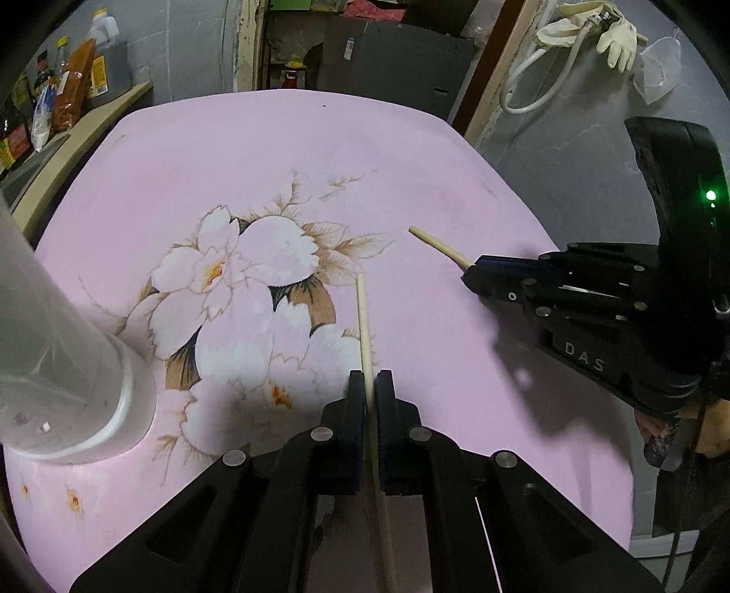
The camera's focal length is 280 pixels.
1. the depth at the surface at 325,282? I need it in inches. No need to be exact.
Roughly 6 inches from the viewpoint.
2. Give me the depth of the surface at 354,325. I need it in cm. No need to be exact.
Maybe 14 centimeters.
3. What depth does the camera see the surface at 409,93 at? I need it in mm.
Estimated at 888 millimeters.
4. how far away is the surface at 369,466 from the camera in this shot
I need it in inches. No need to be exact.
It's roughly 4 inches from the lens.
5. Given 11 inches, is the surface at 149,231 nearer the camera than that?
Yep
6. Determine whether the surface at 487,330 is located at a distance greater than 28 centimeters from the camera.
Nope
